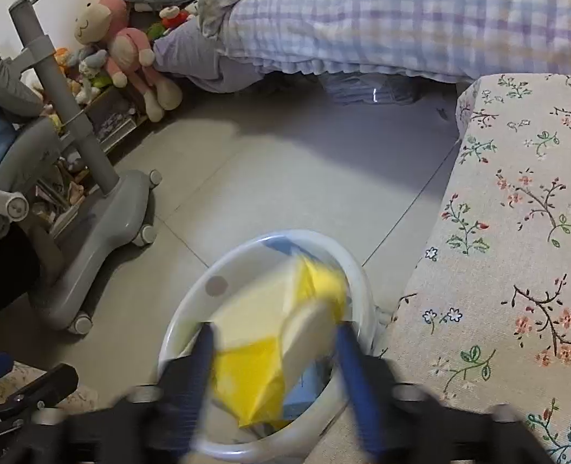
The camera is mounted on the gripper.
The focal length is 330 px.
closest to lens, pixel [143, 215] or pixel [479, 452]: Pixel [479, 452].
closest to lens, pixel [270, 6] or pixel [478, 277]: Pixel [478, 277].
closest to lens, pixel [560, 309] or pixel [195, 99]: Pixel [560, 309].
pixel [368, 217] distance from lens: 653 mm.
